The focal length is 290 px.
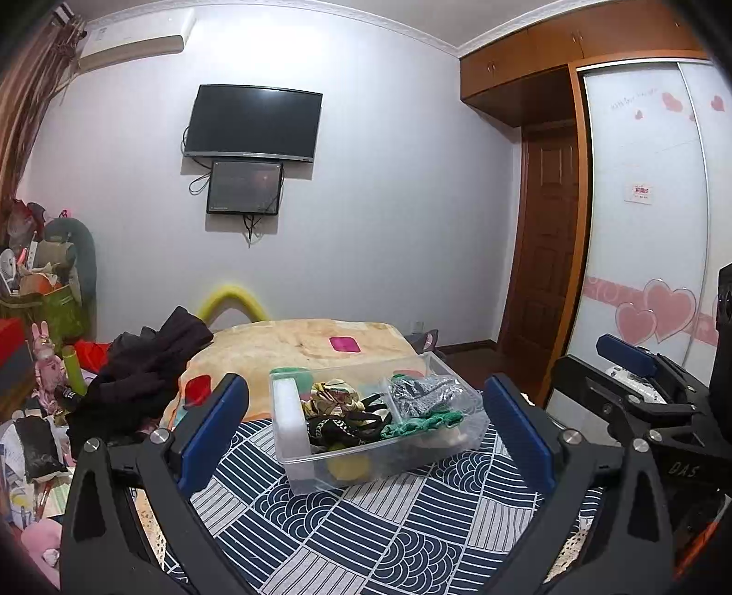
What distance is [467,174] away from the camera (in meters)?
1.904

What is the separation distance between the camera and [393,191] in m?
1.721

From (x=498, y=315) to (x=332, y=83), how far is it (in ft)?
7.350

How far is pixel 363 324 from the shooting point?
1.062 m

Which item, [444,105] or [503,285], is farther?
[503,285]

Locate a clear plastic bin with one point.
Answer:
(366,464)

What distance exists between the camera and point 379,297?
6.145ft

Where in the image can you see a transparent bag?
(424,390)

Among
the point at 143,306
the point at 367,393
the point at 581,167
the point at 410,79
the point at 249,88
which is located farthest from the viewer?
the point at 410,79

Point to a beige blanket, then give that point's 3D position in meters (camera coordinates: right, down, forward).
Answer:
[297,344], at (-0.204, 0.138, 0.820)

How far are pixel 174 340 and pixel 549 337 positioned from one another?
2.279 meters

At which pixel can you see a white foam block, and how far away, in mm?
(288,413), 254 mm

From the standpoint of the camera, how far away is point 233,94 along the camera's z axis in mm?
1133

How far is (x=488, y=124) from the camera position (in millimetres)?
1876

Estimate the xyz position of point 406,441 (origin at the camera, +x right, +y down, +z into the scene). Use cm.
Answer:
(4.2, 15.1, 27.1)

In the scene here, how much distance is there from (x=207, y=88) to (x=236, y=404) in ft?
5.675

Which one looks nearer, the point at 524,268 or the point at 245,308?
the point at 245,308

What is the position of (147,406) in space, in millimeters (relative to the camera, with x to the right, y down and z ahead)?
(-560, 281, 530)

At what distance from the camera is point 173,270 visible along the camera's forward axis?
132.3cm

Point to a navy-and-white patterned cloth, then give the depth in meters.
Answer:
(375, 529), 0.223 meters

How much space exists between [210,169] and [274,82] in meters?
0.642

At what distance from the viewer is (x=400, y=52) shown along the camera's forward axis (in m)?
1.455
